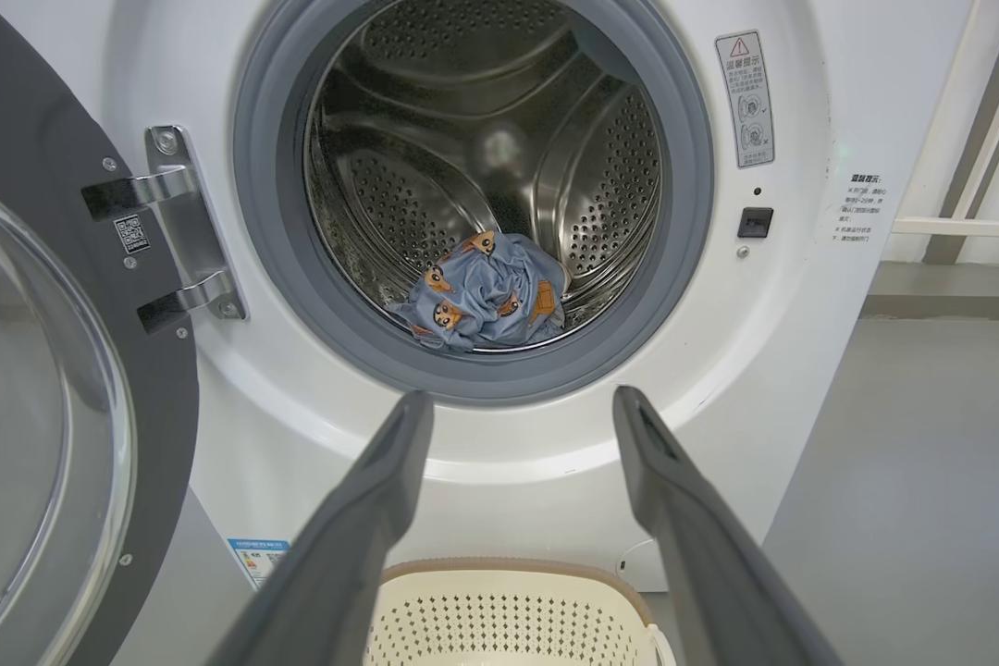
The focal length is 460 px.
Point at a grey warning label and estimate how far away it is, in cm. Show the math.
Location: (746, 98)
Opposite edges: (735, 34), (760, 165)
Apparent span = √((760 − 735)² + (165 − 34)²) = 133 px
Physical span ≈ 8.2 cm
Depth = focal length × physical span ÷ apparent span = 460 × 8.2 ÷ 133 = 28.4 cm
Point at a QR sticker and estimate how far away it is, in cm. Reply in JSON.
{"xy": [132, 234], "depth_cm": 25.6}
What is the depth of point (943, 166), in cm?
113.5
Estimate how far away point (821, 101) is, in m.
0.269
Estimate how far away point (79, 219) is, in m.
0.226
